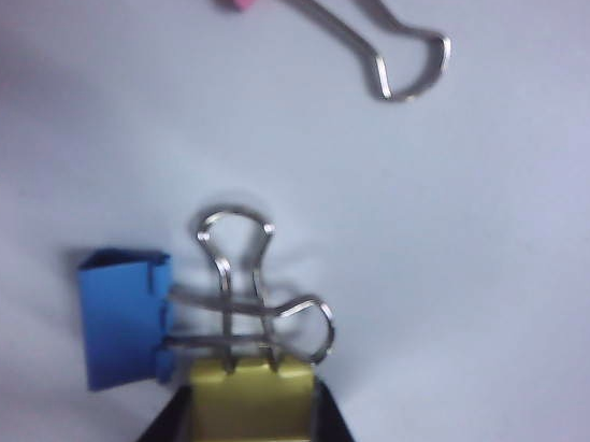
[request] Which side of centre would the blue clip @ x=125, y=284 appear on in a copy of this photo wrongly mirrored left-to-right once, right or left?
[reply] Right
[request] Turning the photo upside down by flipping it top to bottom, on which side would the blue clip @ x=125, y=284 appear, right or left?
[reply] Left
[request] Reading the picture downward from its upper edge, which comes last, the blue clip @ x=125, y=284 or the yellow clip @ x=256, y=404?
[reply] The yellow clip
